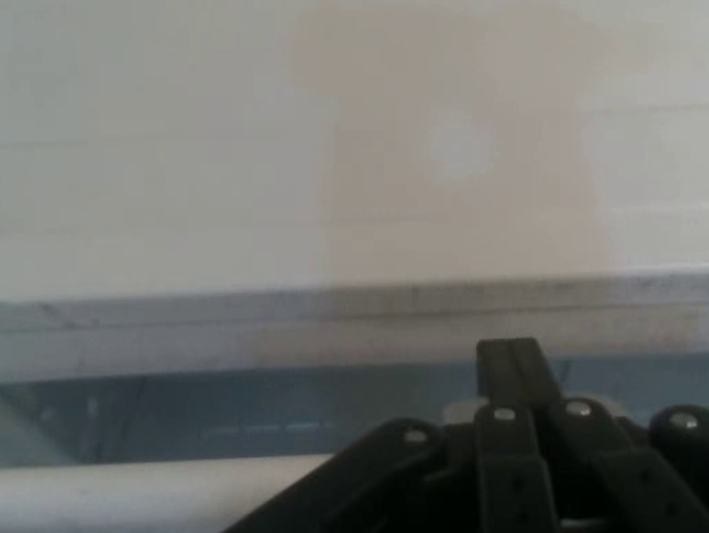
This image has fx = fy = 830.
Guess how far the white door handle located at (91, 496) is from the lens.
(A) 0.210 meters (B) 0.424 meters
A
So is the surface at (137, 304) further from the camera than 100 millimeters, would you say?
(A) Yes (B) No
A
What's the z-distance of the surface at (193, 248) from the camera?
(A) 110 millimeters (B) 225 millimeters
B
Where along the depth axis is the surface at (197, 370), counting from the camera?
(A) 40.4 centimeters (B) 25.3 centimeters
B
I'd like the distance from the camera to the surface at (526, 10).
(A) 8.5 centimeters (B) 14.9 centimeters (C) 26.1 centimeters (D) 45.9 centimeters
C
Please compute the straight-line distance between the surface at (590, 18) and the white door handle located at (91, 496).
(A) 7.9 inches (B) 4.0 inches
A
